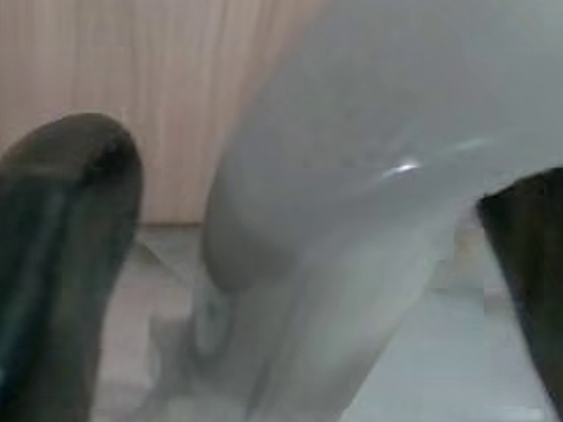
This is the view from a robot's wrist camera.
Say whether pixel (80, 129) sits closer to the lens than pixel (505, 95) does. nope
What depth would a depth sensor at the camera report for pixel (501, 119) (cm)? 6.6 cm
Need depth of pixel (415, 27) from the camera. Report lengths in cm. 6.7 cm
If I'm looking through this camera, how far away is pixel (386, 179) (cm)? 7.1 cm
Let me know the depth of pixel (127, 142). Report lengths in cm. 9.4 cm
